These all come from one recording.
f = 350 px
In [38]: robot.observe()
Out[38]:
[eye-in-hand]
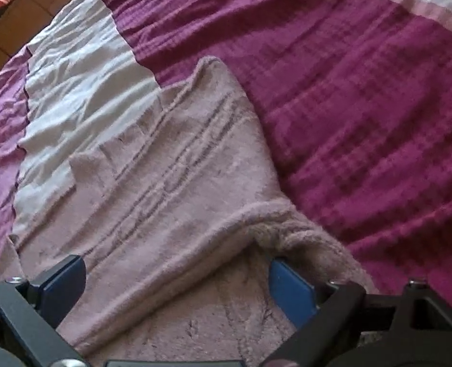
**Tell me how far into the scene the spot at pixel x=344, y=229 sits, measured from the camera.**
0.162 metres

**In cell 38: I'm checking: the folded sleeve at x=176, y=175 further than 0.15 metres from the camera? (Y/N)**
Y

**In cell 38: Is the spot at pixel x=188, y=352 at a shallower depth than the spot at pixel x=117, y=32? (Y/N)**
Y

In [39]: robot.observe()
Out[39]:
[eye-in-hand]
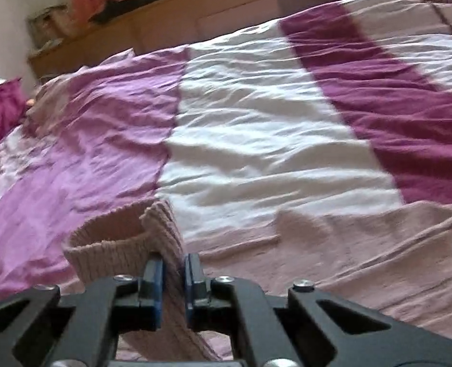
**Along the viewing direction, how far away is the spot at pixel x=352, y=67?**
0.656 metres

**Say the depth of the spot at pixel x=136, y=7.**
2.131 metres

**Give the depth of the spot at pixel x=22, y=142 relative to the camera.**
1.057 metres

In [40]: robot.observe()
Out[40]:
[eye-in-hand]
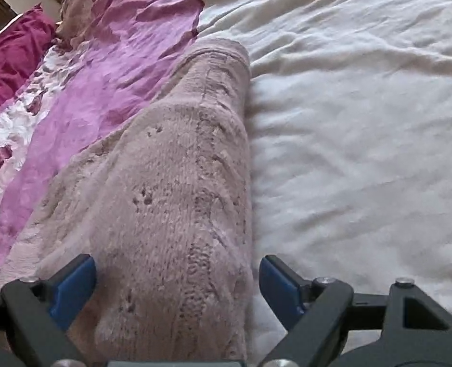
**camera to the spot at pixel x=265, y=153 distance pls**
0.228 metres

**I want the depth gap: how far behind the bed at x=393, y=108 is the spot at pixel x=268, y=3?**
0.153 metres

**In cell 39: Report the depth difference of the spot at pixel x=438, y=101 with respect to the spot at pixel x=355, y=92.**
-0.102 metres

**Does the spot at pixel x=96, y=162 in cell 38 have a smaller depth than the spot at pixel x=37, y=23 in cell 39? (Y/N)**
Y

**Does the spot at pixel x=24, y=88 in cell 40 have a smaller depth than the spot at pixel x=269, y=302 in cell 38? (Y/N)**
N

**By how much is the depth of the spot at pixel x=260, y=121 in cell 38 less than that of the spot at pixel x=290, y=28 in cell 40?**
0.068 metres

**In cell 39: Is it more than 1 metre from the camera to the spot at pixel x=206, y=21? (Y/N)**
Y

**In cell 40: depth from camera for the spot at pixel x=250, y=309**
0.161 metres

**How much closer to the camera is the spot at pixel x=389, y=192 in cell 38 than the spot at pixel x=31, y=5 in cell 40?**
1.687 metres

